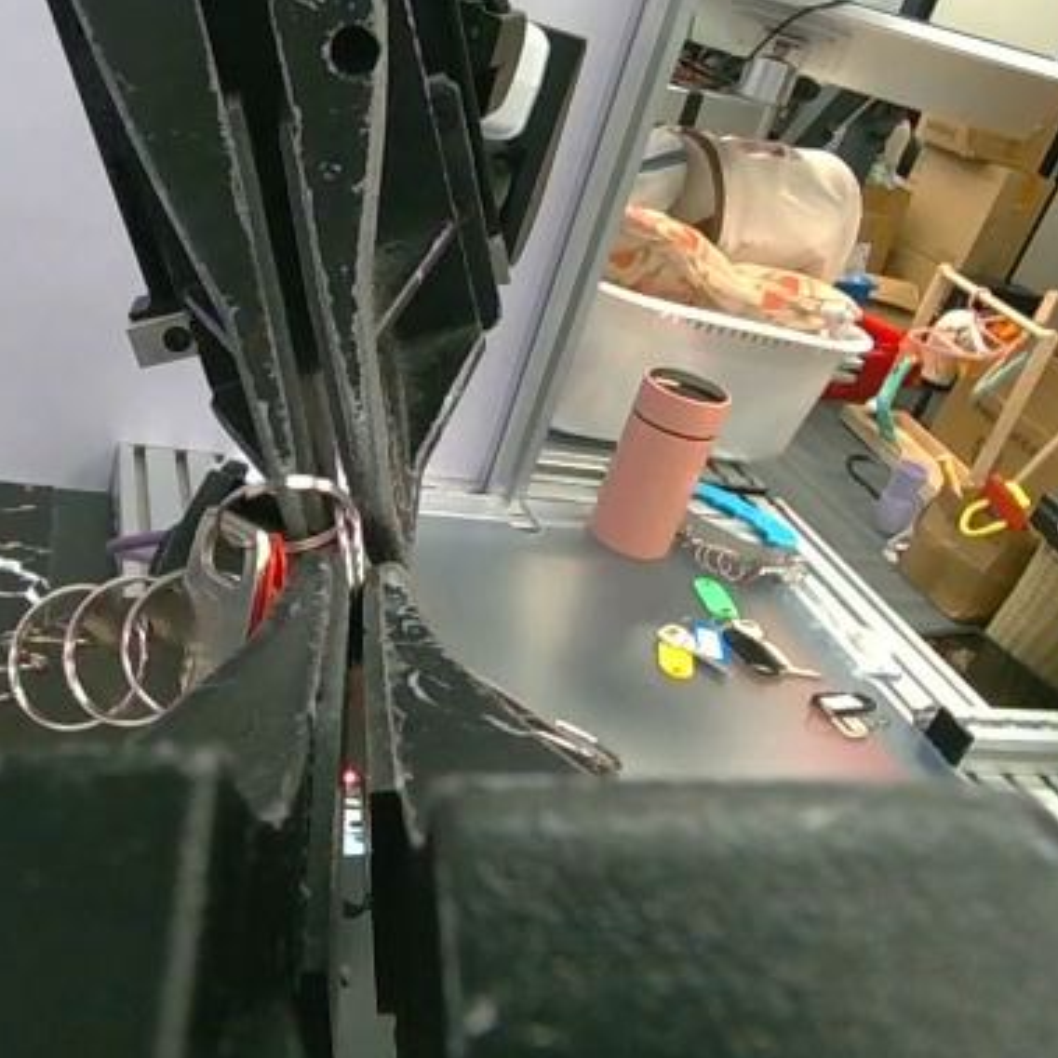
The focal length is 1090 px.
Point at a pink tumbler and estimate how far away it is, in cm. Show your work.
Pixel: (674, 420)
Edge pixels: (623, 554), (691, 377)
Size in pixels = √((691 − 623)² + (554 − 377)²) = 190 px
Actual size ≈ 14.1 cm
Distance from the camera = focal length × actual size ÷ size in pixels = 1090 × 14.1 ÷ 190 = 80.9 cm
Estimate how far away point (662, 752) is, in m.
0.622
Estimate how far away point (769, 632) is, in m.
0.771
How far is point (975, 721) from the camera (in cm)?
68.6
